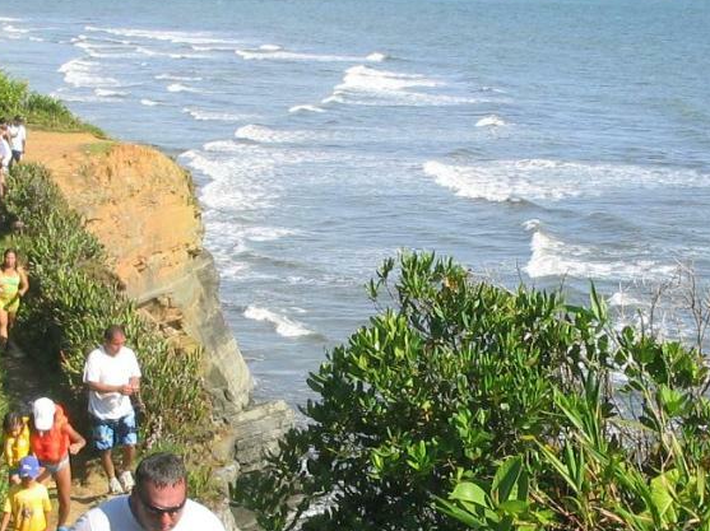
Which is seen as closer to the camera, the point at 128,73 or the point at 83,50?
the point at 128,73

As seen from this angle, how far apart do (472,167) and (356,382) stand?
33.4 metres

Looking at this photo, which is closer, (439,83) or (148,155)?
(148,155)

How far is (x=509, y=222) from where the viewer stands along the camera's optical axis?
32.0 meters

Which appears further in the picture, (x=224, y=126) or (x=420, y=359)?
(x=224, y=126)

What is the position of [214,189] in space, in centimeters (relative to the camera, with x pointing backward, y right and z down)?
(-3513, -341, -185)

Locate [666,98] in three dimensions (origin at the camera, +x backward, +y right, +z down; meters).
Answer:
(-59.37, 12.88, -6.90)

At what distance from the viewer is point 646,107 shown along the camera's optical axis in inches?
2219

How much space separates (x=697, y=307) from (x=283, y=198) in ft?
89.4

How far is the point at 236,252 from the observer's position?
28502 mm

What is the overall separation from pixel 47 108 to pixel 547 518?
2502cm

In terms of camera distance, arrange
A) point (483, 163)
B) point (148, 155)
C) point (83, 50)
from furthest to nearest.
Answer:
point (83, 50), point (483, 163), point (148, 155)

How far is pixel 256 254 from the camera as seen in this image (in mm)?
28395

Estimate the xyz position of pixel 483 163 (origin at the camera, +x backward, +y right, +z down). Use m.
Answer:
(-40.55, 3.64, -2.87)

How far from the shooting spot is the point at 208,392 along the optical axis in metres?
15.5

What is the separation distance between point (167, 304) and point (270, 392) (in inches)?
96.0

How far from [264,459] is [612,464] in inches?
77.8

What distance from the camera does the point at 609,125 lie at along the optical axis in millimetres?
50698

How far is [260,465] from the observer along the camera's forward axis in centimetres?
1426

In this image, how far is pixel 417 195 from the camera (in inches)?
1382

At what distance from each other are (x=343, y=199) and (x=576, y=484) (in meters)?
28.9

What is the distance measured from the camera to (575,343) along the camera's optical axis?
6728 mm

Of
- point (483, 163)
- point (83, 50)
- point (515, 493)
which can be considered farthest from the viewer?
point (83, 50)
